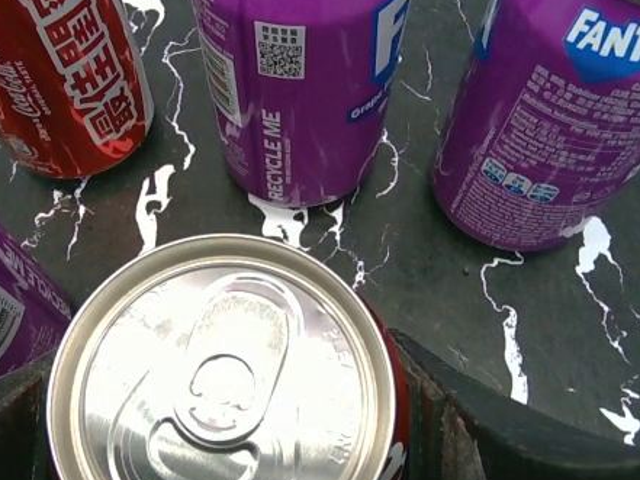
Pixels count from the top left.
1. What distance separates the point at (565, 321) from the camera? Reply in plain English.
About 21.9 cm from the camera.
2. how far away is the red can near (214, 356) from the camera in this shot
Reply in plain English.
Its depth is about 8.5 cm.
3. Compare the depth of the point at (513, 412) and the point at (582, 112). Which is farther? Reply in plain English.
The point at (582, 112), I'd say.
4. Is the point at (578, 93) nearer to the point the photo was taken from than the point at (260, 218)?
yep
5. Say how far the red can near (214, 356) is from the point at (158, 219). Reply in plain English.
That's roughly 15.6 cm.
